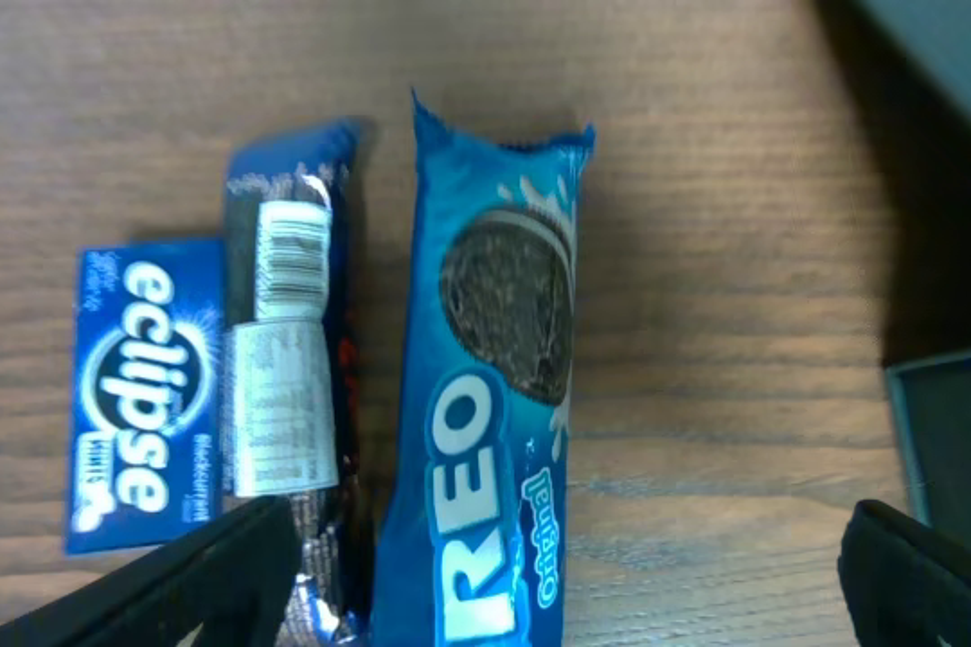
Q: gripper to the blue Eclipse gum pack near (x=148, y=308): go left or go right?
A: Left
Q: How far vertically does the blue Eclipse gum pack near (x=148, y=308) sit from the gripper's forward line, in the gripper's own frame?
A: Up by 1.2 cm
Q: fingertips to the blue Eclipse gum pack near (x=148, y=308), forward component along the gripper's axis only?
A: 6.2 cm
